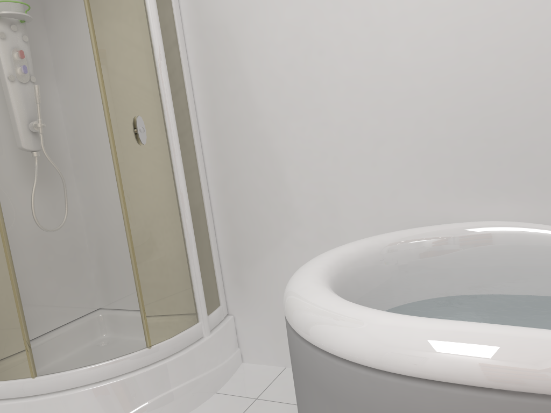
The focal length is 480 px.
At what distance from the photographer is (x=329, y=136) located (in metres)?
1.87

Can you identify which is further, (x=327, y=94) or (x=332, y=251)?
(x=327, y=94)

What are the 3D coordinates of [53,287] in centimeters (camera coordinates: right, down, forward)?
(-112, 41, 241)

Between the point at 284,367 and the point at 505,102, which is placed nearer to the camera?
the point at 505,102

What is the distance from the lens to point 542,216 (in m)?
1.58

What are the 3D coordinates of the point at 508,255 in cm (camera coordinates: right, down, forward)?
(74, 16, 151)

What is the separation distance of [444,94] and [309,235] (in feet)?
2.48

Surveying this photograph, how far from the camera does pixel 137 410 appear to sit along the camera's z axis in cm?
176

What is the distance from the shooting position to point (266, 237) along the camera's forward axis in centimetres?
209

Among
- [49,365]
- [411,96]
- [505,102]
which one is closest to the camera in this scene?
[505,102]

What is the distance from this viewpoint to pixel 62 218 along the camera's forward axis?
2.48 meters

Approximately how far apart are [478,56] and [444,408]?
1229mm

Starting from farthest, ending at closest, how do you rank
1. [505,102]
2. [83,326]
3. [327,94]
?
[83,326]
[327,94]
[505,102]

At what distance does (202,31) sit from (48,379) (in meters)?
1.50

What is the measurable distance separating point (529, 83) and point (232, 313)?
1.54 m

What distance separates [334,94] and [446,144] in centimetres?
46

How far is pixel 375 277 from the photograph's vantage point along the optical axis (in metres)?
1.49

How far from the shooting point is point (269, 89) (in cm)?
196

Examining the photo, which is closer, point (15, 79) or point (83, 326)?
point (15, 79)

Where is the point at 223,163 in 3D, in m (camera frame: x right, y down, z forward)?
(-0.23, -0.19, 2.13)

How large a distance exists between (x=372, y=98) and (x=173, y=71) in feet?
2.72

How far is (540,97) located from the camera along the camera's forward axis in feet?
5.01

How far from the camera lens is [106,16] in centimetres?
171
